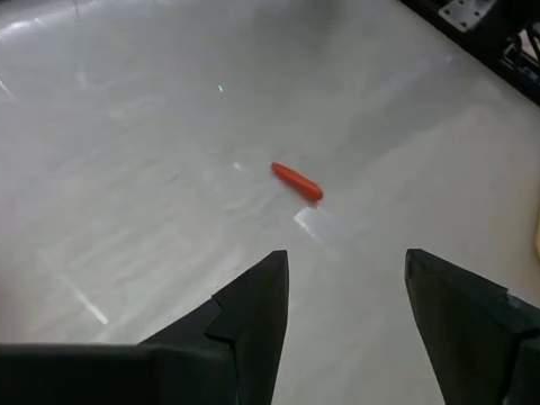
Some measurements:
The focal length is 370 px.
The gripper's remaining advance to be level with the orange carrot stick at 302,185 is 8.7 in.
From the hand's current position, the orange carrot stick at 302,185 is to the left.
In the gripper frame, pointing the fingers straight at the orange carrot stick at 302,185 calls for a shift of 0.8 in to the left and 1.6 in down.
